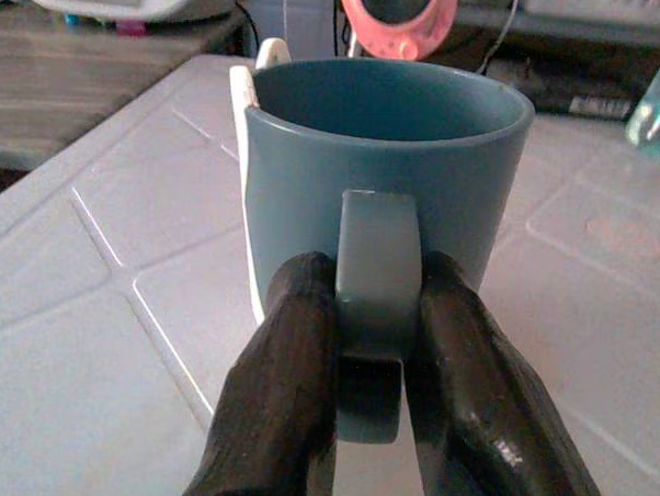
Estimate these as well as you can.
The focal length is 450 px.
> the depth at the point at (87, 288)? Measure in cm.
19.1 cm
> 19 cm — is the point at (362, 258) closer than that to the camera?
yes
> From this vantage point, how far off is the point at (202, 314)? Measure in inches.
7.2 in
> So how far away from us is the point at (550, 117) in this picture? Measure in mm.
463 mm
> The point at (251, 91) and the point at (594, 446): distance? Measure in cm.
16.0 cm
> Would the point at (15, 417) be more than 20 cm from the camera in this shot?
no
